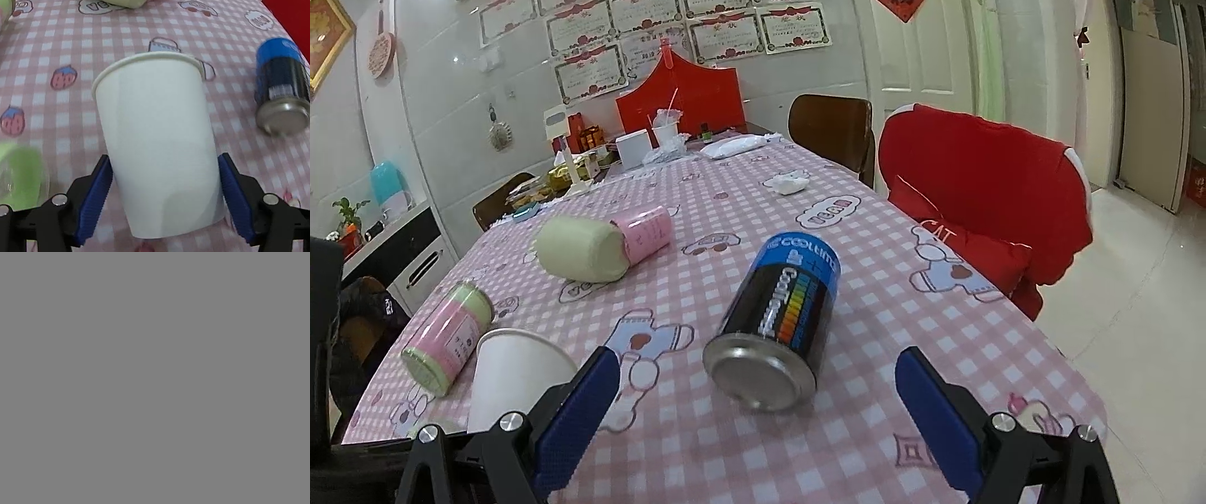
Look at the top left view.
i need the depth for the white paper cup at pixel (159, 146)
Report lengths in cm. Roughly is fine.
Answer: ~10 centimetres
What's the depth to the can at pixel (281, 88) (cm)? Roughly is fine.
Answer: ~17 centimetres
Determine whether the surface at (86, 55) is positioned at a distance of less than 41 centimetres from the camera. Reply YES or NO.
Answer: YES
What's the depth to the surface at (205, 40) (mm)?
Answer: ~263 millimetres
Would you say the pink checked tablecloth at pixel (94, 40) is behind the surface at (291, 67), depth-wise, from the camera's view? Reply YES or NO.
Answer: YES
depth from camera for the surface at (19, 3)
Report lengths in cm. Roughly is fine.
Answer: ~23 centimetres
